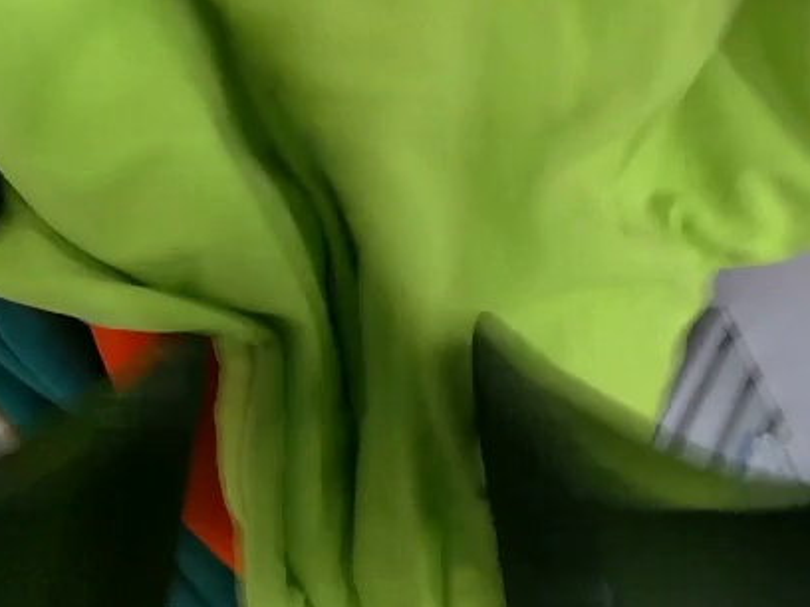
<question>How far is the green fabric near [340, 56] laterally from where the fingertips are (centimetres)? Count right as positive.</question>
<answer>0.4</answer>
<question>Find the distance between the green fabric near [340, 56] and the camera. (in centimetres)</question>
<answer>14.5</answer>
